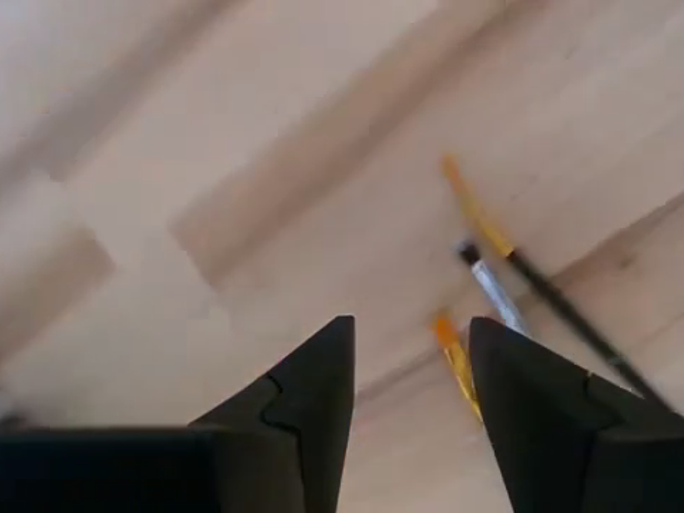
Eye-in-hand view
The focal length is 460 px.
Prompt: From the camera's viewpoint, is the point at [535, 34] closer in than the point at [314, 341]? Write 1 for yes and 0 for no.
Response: 0

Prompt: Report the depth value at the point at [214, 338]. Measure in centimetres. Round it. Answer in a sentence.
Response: The depth is 18 centimetres.

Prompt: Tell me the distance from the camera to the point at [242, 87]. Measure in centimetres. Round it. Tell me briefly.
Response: Around 16 centimetres.

